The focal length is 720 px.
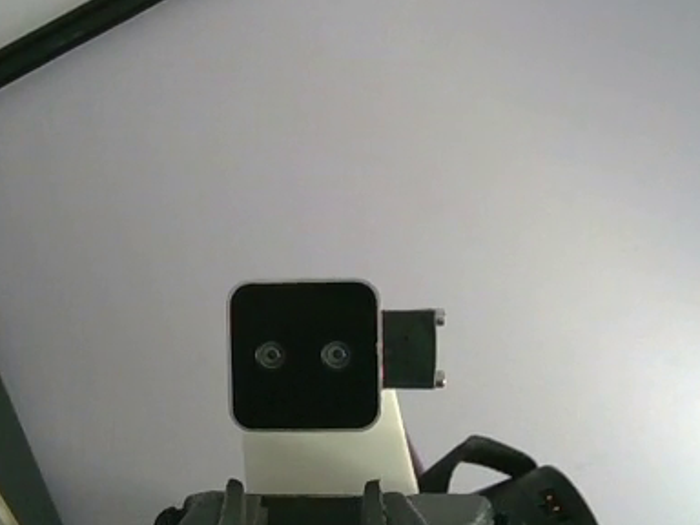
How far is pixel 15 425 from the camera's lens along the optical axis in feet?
2.376

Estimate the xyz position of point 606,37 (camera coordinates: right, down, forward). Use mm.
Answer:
(298, -263, 863)

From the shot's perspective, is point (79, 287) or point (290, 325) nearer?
point (290, 325)

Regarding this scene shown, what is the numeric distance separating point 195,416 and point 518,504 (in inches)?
22.38

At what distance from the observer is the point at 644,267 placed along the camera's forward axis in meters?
0.817

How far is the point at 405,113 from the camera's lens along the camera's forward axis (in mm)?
846

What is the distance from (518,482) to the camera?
0.911 feet

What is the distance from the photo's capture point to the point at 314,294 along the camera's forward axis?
195 mm

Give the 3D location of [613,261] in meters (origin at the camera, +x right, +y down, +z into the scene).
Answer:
(0.292, -0.001, 0.818)

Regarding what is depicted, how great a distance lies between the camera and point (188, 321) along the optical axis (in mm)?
798

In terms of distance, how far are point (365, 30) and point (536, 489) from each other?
0.696 meters

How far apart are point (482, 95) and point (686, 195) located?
0.256 metres

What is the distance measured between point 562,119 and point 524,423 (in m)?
0.350

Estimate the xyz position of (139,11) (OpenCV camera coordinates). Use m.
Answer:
(-0.258, -0.306, 0.864)

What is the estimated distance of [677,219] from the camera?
82.7 centimetres

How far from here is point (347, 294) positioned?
0.195 metres

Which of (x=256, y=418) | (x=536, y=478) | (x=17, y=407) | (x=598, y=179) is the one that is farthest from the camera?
(x=598, y=179)

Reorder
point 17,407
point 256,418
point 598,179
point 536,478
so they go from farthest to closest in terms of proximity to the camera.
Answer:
1. point 598,179
2. point 17,407
3. point 536,478
4. point 256,418

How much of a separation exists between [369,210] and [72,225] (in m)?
0.348

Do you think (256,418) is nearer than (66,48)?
Yes

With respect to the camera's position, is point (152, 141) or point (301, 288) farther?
point (152, 141)

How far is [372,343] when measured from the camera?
19.4 cm

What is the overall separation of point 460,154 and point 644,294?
25.7 cm
